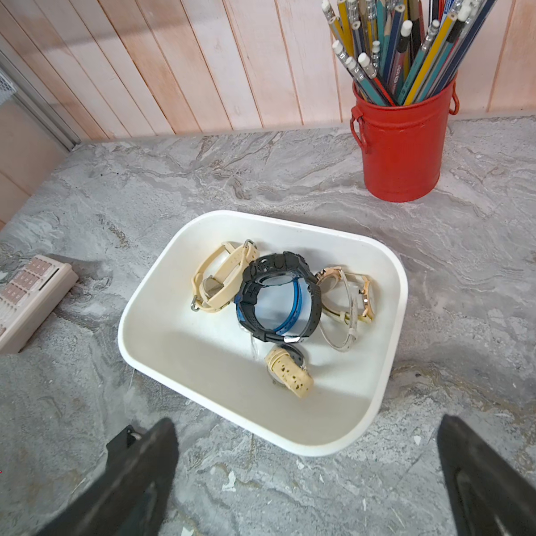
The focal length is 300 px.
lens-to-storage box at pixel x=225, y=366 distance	304 mm
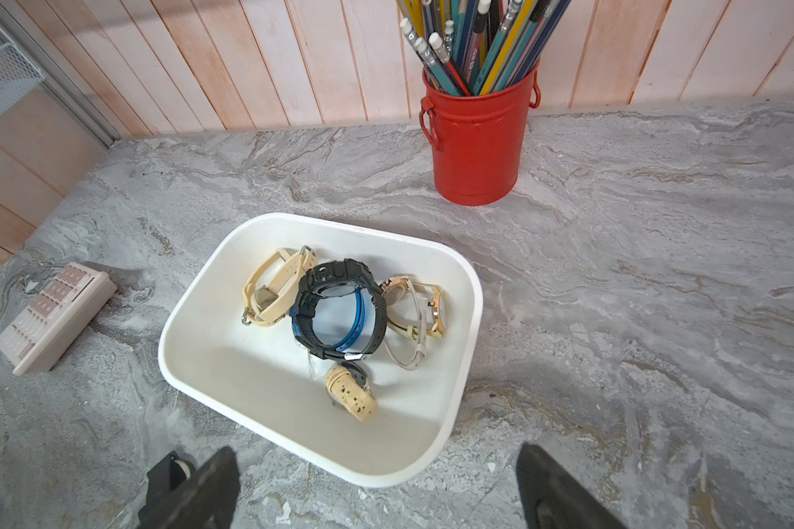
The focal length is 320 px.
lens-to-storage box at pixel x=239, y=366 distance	306 mm
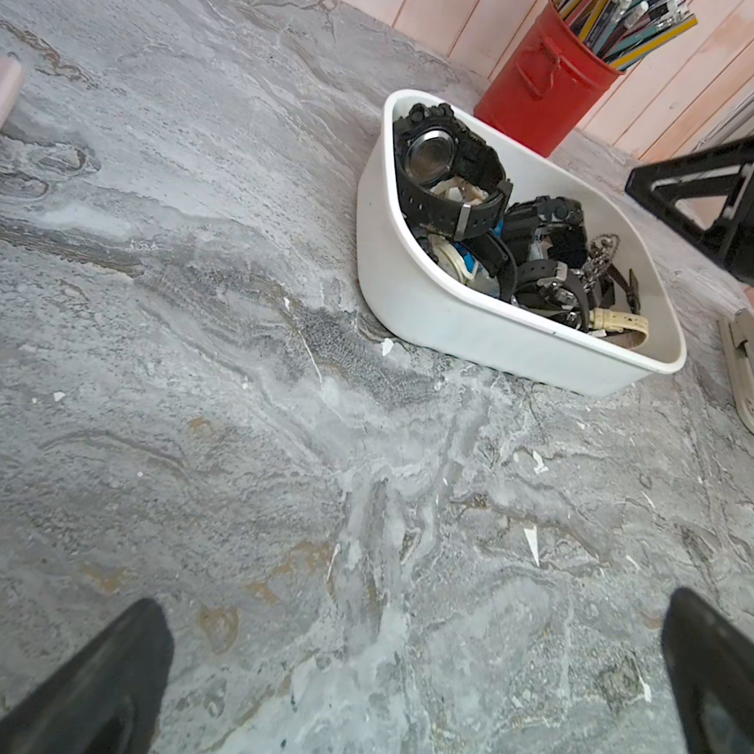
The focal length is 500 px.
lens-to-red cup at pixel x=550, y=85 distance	438 mm
